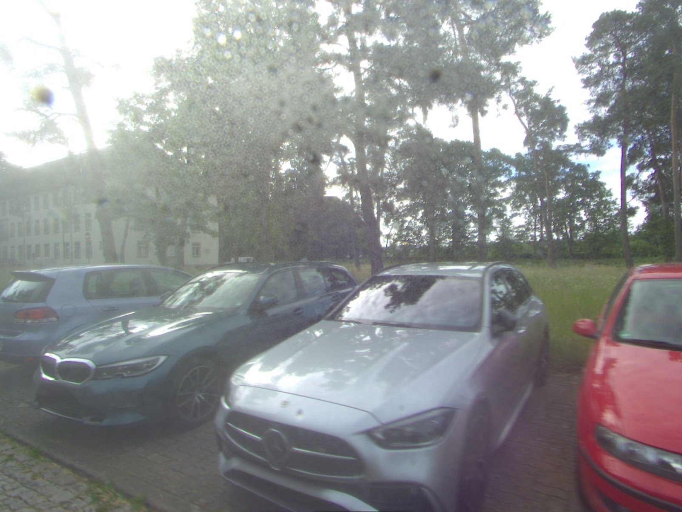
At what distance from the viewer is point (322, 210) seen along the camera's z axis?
984 centimetres

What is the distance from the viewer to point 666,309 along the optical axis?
11.7 ft

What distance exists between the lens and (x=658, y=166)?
37542 millimetres

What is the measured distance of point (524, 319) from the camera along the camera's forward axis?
13.0 ft

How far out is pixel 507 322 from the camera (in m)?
3.02

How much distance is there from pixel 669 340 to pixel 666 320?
177 millimetres

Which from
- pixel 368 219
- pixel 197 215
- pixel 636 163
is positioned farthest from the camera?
pixel 636 163

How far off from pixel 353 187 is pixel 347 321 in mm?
6500

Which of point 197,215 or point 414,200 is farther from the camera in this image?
point 414,200

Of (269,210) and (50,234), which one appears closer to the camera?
(269,210)

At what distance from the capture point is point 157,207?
29864 mm

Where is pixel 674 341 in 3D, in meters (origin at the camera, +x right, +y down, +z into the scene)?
(2.93, 0.72, 3.53)

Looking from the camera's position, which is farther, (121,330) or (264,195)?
(264,195)

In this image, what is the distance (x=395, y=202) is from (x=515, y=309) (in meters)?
10.1

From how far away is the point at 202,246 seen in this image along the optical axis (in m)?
65.3

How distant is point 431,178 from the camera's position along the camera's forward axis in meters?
12.7

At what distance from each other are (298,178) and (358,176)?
13.5 m

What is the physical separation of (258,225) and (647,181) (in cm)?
4206

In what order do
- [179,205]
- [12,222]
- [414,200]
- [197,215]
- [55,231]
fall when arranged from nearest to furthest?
[179,205] < [197,215] < [414,200] < [55,231] < [12,222]

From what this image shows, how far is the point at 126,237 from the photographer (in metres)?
45.5

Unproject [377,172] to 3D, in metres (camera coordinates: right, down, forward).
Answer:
(1.04, -2.24, 11.63)

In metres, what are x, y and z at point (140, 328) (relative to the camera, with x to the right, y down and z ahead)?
(-1.92, 0.67, 4.09)

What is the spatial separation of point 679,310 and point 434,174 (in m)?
9.53
